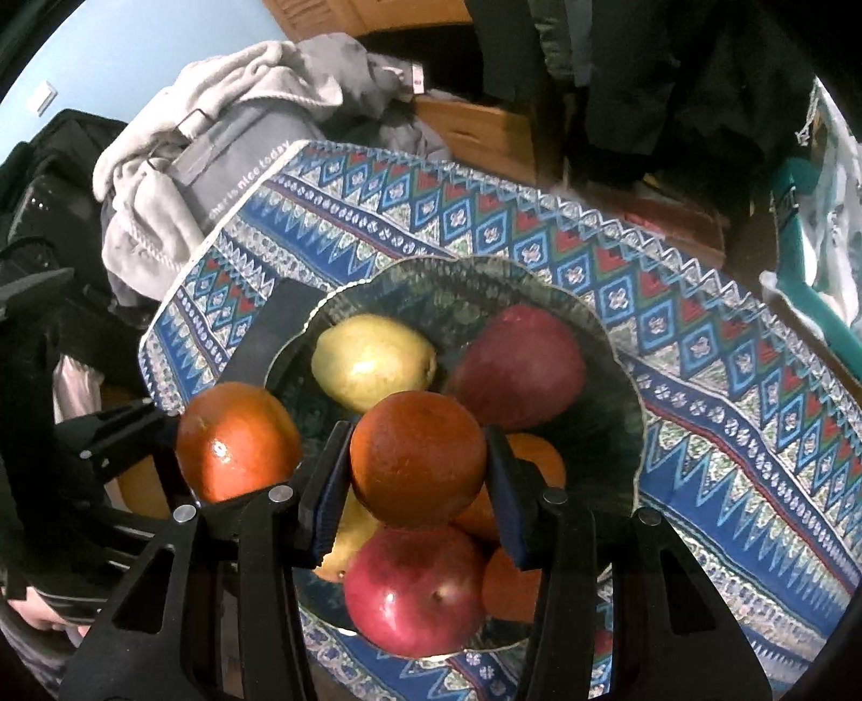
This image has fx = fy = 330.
**Quick check: is the small orange at (x=417, y=451) less than 4in wide?**
yes

**Which way does the bowl at (x=441, y=297) need to move relative to the camera to reach the small orange at (x=417, y=451), farther or closer?**
closer

**Depth relative to the camera, the bowl at (x=441, y=297) vs the smaller orange at (x=510, y=592): closer or farther?**
farther

**Picture-wise, does getting the smaller orange at (x=510, y=592) to the small orange at (x=417, y=451) require moving it down or up?**
up

**To get the bowl at (x=441, y=297) to the small orange at (x=417, y=451), which way does it have to go in the frame: down or up?**
down

